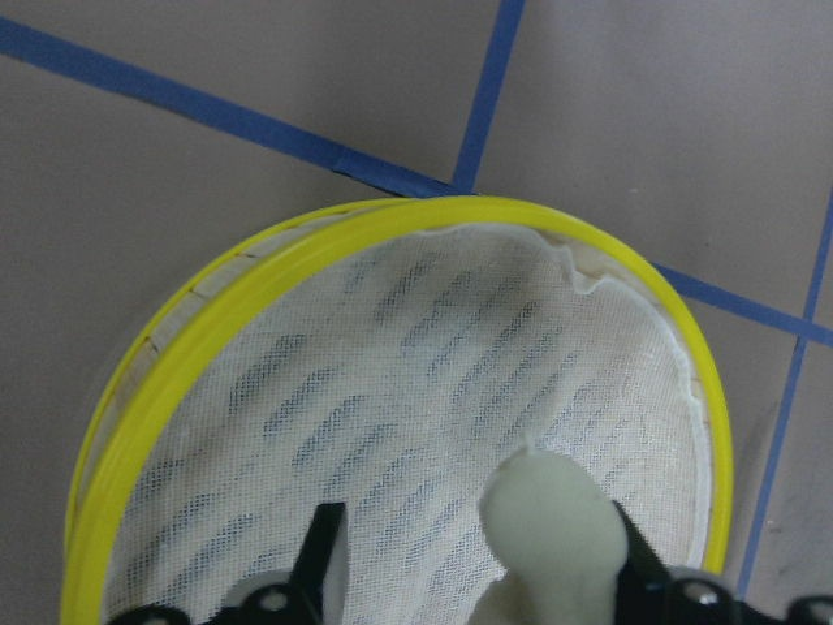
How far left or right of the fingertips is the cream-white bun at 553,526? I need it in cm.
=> 1.9 cm right.
